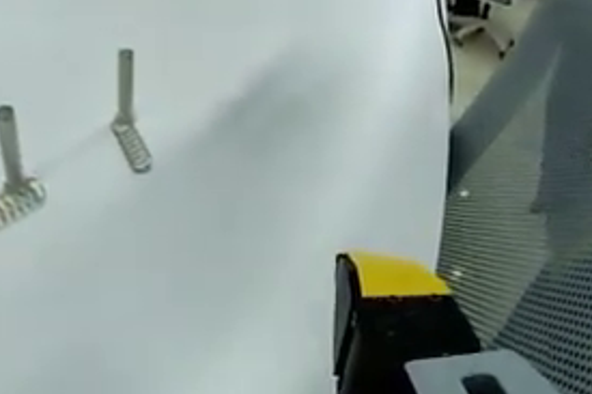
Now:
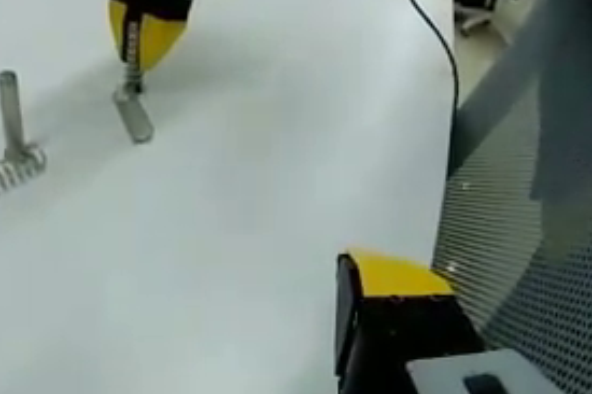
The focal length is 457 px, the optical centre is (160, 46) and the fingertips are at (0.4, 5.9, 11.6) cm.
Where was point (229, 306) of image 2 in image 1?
[229, 328]
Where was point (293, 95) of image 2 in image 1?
[290, 115]
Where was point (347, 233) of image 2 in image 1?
[346, 244]
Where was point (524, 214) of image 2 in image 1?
[527, 226]
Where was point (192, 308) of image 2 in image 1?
[193, 333]
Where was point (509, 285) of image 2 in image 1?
[513, 300]
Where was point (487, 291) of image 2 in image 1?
[491, 307]
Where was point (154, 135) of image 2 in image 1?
[153, 164]
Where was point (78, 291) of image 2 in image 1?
[81, 322]
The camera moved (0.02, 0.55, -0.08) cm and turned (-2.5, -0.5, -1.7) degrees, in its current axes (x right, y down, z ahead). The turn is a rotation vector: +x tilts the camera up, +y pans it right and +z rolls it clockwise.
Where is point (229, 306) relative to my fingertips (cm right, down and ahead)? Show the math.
In image 1: (229, 328)
Lens distortion: too large to triangulate
Depth by eye ≈ 18.4 cm
Right of the camera ≈ 3.1 cm
Down from the camera ≈ 11.9 cm
Offset = (right, down, depth) − fingertips = (3.1, 11.9, 18.4) − (0.4, 5.9, 11.6) = (2.7, 6.0, 6.8) cm
Would the fingertips close on that exact spot? no
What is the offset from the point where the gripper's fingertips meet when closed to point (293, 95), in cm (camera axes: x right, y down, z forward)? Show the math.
In image 1: (290, 115)
Lens distortion: small
Corrected for the turn = (290, 115) rotated by (2.5, 0.5, 1.7) degrees = (292, 99)
Shift in y = 99 − 95 = 4 px, too small to triangulate
Depth by eye ≈ 35.6 cm
Right of the camera ≈ 10.7 cm
Down from the camera ≈ 3.9 cm
Offset = (right, down, depth) − fingertips = (10.7, 3.9, 35.6) − (0.4, 5.9, 11.6) = (10.3, -2.0, 24.0) cm
Would the fingertips close on that exact spot? no
